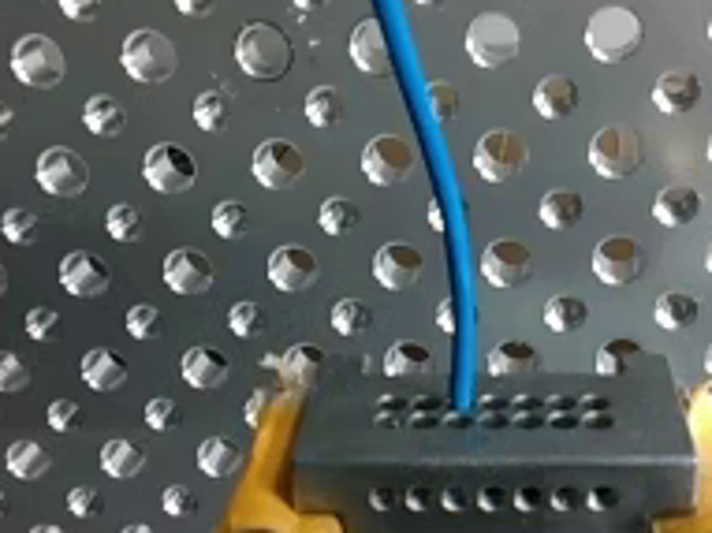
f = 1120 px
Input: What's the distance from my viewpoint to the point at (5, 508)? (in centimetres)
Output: Approximately 24.5 cm.
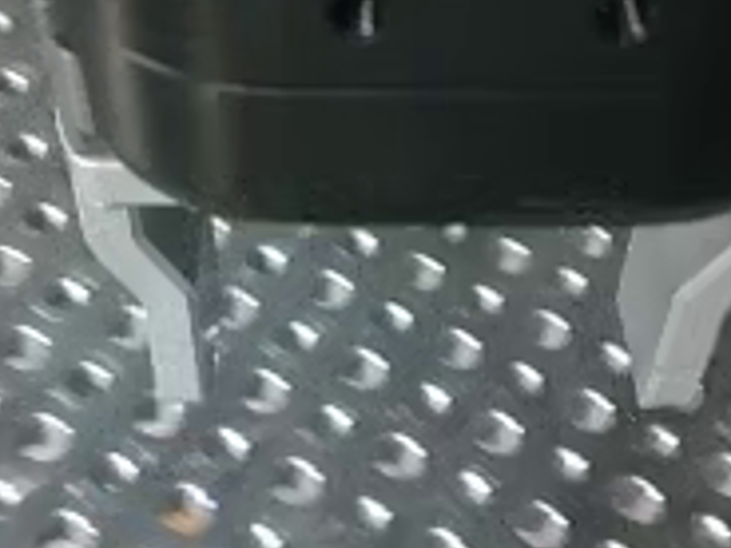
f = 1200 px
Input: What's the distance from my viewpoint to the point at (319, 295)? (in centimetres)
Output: Approximately 23.9 cm.
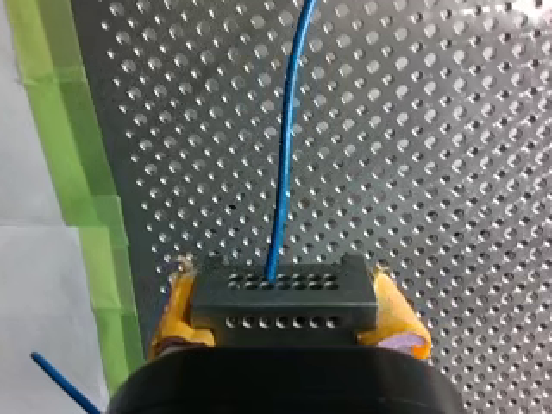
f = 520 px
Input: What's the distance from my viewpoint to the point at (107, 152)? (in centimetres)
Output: Approximately 41.7 cm.
